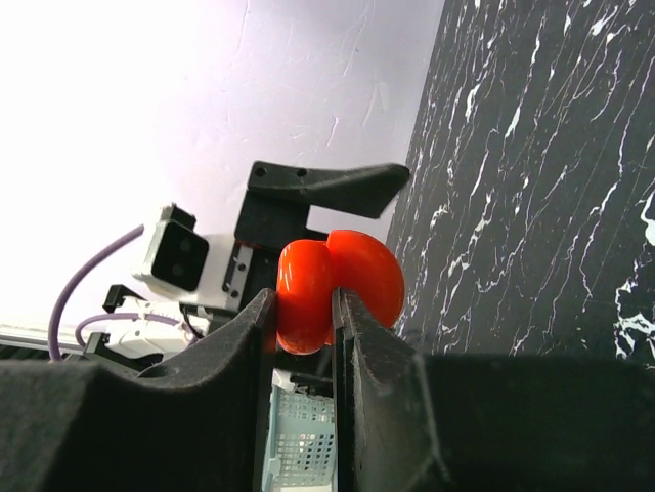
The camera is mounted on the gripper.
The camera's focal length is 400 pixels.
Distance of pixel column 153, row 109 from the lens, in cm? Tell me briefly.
Seen from the camera, pixel column 153, row 109 lies at a depth of 73.5 cm.
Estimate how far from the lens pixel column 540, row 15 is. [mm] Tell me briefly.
The distance from the camera to pixel column 540, row 15 is 332 mm.
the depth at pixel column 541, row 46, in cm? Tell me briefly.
Pixel column 541, row 46 is at a depth of 32.3 cm.
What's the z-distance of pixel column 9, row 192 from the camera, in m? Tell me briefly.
Along the camera's viewing axis, pixel column 9, row 192 is 0.797 m out.
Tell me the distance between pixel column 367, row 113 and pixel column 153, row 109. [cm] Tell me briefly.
A string stretched from pixel column 367, row 113 to pixel column 153, row 109 would measure 39.5 cm.
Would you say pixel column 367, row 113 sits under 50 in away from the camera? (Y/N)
Y
